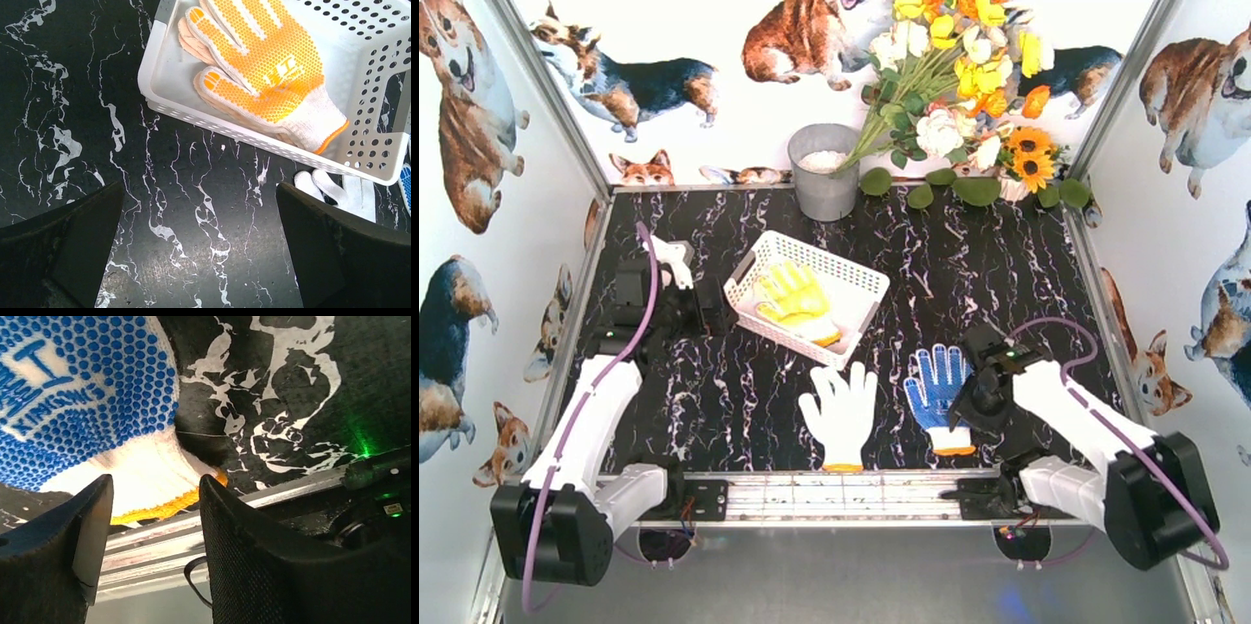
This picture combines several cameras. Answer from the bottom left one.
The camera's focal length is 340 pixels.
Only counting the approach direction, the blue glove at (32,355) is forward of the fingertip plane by 13 millimetres.
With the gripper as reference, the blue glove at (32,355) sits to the left.
